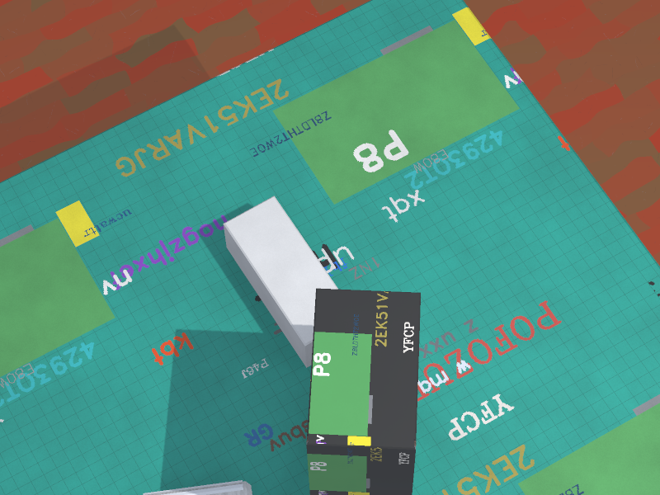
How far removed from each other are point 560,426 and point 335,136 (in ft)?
0.870

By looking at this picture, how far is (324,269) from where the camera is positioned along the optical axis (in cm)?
118.7

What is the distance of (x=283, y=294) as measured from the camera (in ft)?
3.867

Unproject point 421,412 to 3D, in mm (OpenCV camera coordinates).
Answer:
(61, 108, 1181)

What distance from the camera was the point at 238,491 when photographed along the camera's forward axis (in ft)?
3.736

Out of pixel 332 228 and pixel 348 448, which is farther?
pixel 332 228

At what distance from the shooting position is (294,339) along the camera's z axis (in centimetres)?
118.2

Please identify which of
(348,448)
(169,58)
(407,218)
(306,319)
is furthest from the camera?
(169,58)

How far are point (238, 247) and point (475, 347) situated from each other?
0.172 m

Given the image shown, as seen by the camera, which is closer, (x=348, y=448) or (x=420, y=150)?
(x=348, y=448)

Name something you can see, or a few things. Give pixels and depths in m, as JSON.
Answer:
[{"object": "box", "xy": [363, 393], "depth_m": 1.009}]

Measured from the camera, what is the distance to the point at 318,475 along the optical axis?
1.041m

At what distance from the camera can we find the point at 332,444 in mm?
996

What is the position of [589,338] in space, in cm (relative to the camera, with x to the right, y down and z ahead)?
(17.4, 6.1, 120.3)

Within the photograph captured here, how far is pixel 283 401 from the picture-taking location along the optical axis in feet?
3.891

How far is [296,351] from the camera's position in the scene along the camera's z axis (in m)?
1.198

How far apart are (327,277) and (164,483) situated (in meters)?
0.171
